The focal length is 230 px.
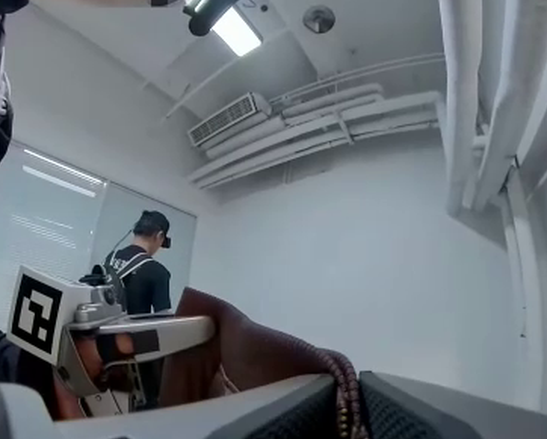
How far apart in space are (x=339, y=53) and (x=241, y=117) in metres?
1.011

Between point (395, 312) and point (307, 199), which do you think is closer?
point (395, 312)

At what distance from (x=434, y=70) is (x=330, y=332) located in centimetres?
255.2

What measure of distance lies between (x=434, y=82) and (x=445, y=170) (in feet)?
3.125

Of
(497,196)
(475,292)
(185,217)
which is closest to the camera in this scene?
(497,196)

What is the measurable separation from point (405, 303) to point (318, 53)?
7.016ft

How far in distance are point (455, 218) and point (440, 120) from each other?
74.2cm

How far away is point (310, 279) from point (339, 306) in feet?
1.201

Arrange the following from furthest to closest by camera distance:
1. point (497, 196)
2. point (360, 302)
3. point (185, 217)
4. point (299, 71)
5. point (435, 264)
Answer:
point (185, 217) > point (299, 71) > point (360, 302) > point (435, 264) > point (497, 196)

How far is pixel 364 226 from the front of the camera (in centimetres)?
183.4

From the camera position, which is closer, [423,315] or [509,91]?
[509,91]

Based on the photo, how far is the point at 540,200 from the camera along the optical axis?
779 mm

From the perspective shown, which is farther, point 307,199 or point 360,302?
point 307,199

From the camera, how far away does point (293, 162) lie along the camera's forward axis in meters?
2.644

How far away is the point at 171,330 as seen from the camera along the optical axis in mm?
188

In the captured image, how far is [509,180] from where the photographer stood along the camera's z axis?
0.846 meters

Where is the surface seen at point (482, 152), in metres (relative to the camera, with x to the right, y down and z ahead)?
(1.266, -0.505, 1.073)

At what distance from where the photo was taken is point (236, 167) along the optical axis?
259.8 cm

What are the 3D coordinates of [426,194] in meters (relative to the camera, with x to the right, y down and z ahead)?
(1.215, -0.251, 1.606)

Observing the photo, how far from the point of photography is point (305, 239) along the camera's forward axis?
2.141 meters

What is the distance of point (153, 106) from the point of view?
2622 millimetres

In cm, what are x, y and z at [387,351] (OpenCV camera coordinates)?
(79.3, 95.9, 134.1)

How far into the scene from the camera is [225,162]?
2.568 metres
